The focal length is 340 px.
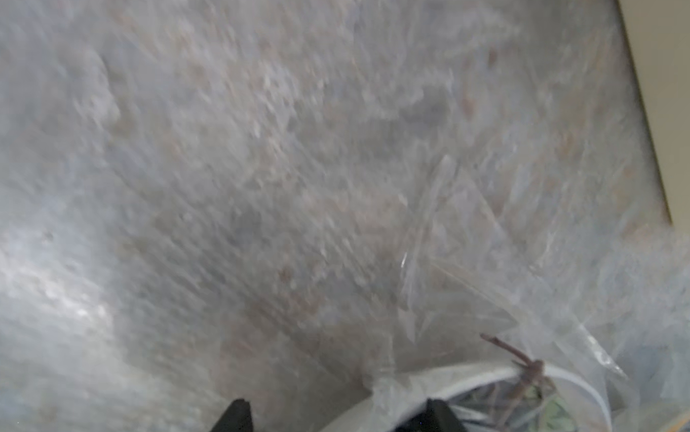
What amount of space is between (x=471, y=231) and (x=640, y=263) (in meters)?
0.150

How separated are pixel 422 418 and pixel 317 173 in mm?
74

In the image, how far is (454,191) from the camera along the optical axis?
135 mm

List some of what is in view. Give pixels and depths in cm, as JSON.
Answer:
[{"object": "plastic wrap", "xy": [457, 255], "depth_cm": 14.6}]

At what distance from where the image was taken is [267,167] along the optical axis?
10.3 centimetres

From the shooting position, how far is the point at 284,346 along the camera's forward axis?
12.4 centimetres

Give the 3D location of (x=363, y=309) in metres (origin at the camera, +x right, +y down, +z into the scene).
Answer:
(0.007, 0.035, 0.134)

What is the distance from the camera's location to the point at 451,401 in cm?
10.9

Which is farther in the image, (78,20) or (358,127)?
(358,127)

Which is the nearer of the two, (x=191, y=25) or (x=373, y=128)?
(x=191, y=25)

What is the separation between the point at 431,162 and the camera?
0.126 metres

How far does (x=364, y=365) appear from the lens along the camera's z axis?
14.3cm

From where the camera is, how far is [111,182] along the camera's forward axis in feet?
0.289

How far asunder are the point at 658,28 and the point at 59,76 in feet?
0.636

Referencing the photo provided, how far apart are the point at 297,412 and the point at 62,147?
4.51 inches

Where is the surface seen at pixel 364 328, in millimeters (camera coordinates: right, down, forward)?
(8, 42, 137)

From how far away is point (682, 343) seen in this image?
0.930ft

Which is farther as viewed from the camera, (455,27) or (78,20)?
(455,27)
